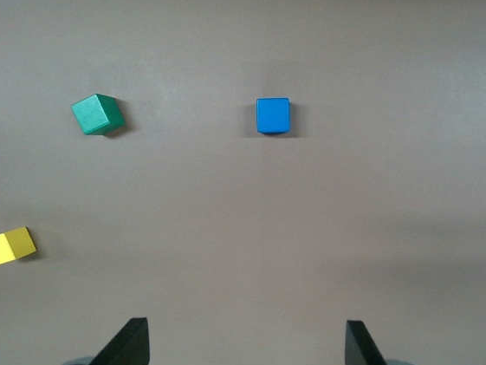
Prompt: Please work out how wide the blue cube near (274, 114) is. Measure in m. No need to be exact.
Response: Around 0.05 m

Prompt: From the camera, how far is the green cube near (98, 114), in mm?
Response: Around 520 mm

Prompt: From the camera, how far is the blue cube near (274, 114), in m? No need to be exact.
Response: Around 0.50 m

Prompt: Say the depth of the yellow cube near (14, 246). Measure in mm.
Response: Around 588 mm

